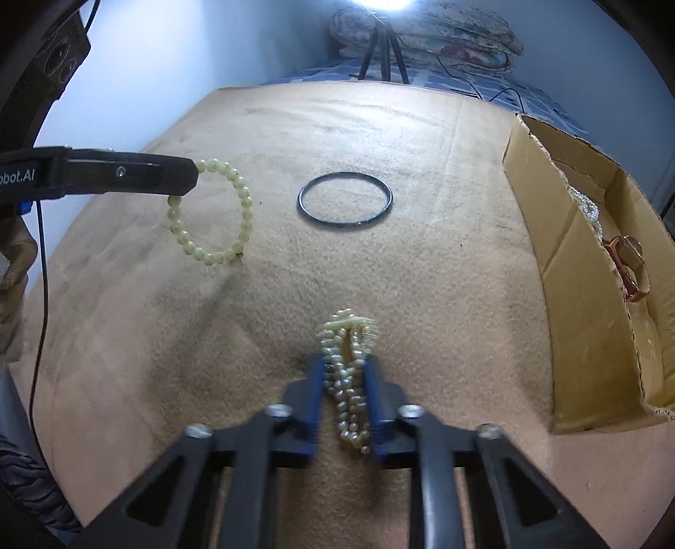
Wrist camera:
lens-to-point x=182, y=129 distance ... 0.356 m.
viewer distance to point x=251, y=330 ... 0.136 m.
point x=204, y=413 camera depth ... 0.113 m.
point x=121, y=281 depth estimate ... 0.169 m.
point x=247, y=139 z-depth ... 0.271 m.
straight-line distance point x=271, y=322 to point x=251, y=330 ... 0.012 m.
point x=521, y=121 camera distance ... 0.139 m.
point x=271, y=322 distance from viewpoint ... 0.137 m.
